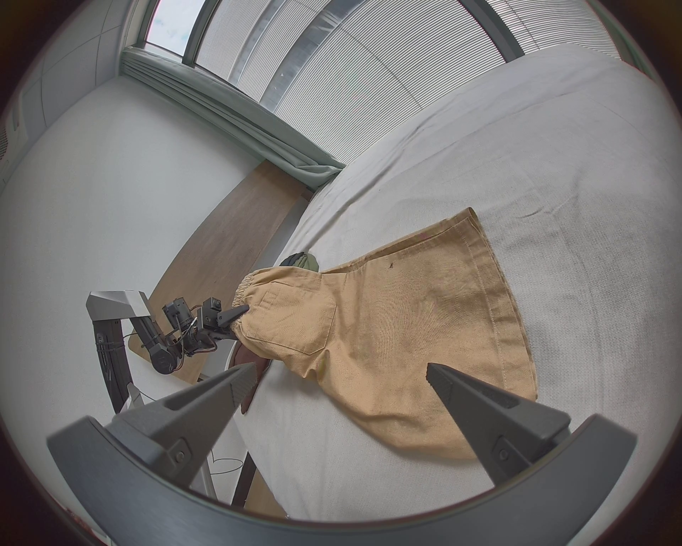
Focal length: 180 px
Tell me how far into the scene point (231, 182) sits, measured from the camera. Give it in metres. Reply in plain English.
In camera coordinates, point (231, 182) has a depth of 1.037 m.
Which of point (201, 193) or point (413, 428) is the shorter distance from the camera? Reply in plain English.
The nearer to the camera, of point (201, 193) and point (413, 428), is point (413, 428).
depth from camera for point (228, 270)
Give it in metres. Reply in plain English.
Point (228, 270) lies at roughly 0.891 m from the camera.
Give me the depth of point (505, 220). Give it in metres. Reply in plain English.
From the viewpoint of this photo, point (505, 220) is 0.168 m away.
